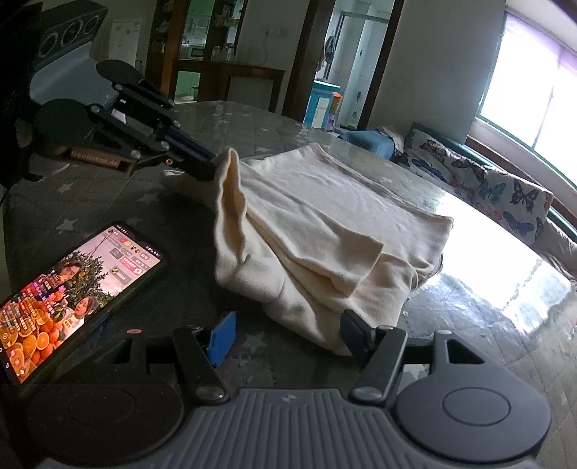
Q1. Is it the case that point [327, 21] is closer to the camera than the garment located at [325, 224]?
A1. no

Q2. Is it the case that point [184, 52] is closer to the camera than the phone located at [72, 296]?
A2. no

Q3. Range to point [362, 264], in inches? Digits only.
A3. 8.6

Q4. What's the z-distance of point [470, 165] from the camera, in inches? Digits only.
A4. 55.5

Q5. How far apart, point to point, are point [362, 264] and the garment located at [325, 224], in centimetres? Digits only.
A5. 6.1

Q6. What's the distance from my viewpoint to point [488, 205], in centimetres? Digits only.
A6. 136.8

